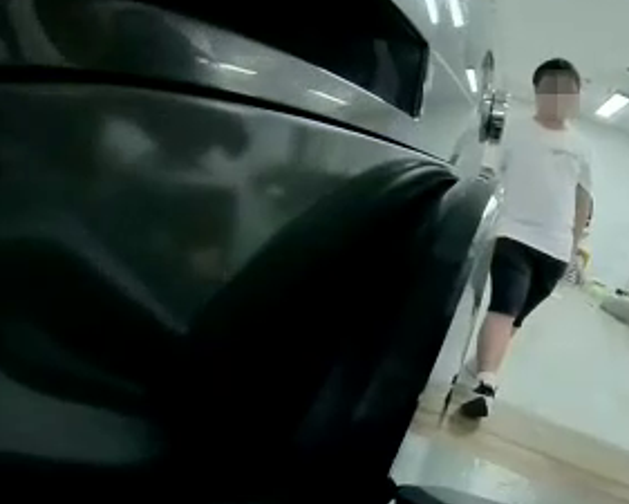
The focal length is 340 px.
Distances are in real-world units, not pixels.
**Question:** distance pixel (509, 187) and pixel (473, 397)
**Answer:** 0.93 metres

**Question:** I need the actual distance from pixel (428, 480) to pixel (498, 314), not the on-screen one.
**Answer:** 0.77 metres

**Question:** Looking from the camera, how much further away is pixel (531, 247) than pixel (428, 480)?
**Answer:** 0.51 metres

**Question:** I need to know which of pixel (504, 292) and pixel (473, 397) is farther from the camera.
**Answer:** Pixel (504, 292)

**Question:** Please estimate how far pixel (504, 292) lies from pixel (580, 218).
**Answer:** 0.54 metres

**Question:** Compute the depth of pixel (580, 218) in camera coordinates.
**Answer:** 1.29 metres

